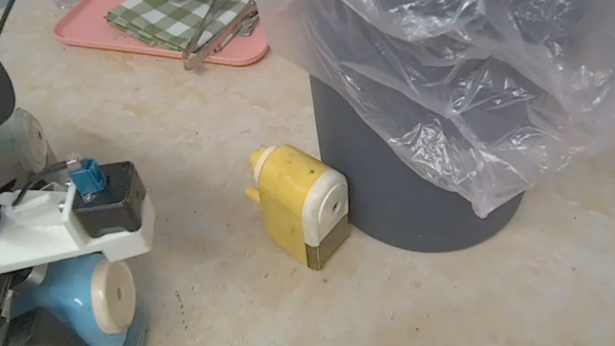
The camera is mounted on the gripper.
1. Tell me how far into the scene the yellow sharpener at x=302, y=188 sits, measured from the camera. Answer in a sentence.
The yellow sharpener at x=302, y=188 lies at roughly 0.383m from the camera.
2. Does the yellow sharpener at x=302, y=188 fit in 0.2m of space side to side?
yes
